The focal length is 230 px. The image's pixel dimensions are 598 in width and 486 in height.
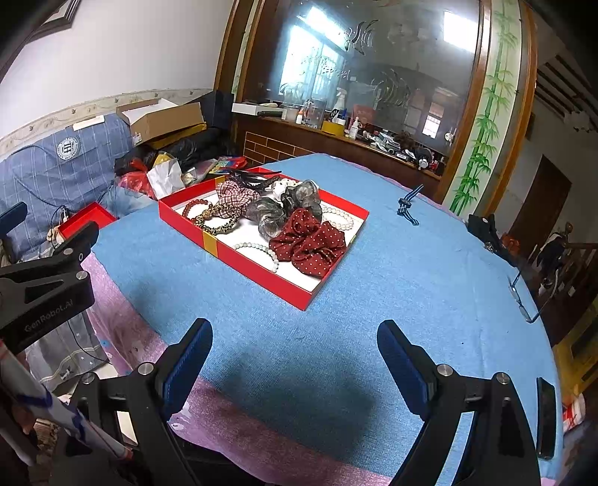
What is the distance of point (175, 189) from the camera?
2.812ft

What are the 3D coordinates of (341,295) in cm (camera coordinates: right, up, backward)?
(5.6, -4.5, -27.1)

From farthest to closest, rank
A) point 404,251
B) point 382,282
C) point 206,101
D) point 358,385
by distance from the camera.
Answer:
point 206,101
point 404,251
point 382,282
point 358,385

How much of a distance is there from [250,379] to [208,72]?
6.293 feet

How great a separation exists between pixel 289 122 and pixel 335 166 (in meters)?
0.476

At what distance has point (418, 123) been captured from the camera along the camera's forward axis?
84.8 centimetres

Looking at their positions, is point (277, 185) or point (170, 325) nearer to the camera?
point (170, 325)

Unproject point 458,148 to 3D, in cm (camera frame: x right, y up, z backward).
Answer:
(68.8, 46.4, -70.4)

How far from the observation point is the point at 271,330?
213 millimetres

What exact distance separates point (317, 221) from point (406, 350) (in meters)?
0.233

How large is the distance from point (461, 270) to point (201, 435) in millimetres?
512

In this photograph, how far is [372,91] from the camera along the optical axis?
2.912 feet

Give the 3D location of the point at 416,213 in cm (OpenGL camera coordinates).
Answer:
(35.0, 12.8, -58.5)

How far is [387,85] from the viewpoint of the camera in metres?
0.828

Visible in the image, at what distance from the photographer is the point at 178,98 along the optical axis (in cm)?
118.6

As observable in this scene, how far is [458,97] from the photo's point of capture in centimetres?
67.2

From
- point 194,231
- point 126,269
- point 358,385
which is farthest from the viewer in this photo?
point 194,231

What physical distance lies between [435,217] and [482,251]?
0.193 meters

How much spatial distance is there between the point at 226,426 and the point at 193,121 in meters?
1.250

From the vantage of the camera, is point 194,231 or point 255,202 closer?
point 194,231

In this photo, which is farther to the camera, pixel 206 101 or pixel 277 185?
pixel 206 101

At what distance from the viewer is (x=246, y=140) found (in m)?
1.243

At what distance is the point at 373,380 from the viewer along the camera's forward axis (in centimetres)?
18.6
